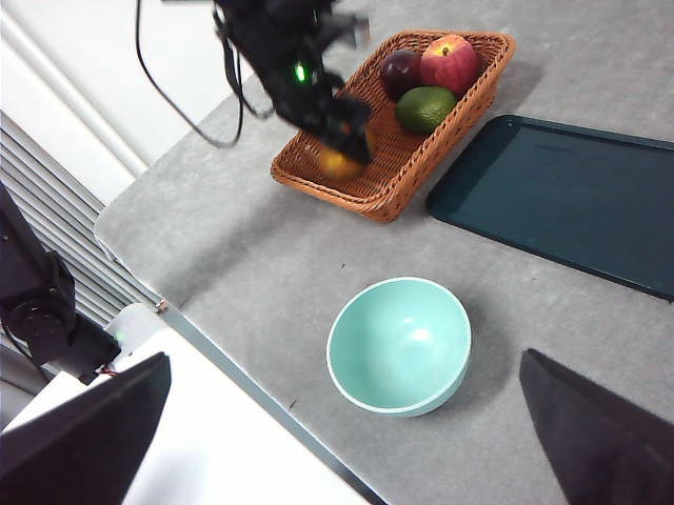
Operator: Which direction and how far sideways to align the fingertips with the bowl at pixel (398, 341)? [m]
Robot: To line the gripper up with the bowl at pixel (398, 341), it needs to move 0.048 m to the right.
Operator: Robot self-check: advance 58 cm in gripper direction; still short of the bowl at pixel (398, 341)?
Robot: No
